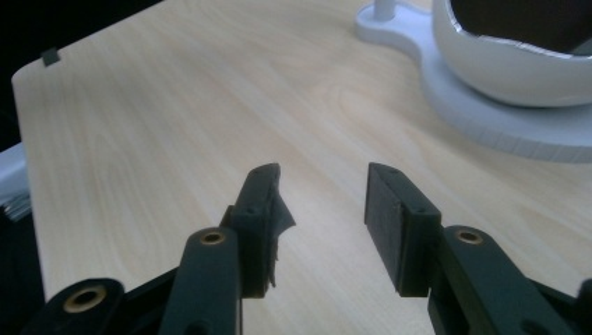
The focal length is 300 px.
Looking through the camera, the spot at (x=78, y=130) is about 30 cm away.
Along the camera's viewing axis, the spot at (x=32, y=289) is 24 cm out.
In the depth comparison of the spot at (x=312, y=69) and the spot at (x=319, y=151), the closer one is the spot at (x=319, y=151).
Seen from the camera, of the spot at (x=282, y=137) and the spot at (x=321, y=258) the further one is the spot at (x=282, y=137).
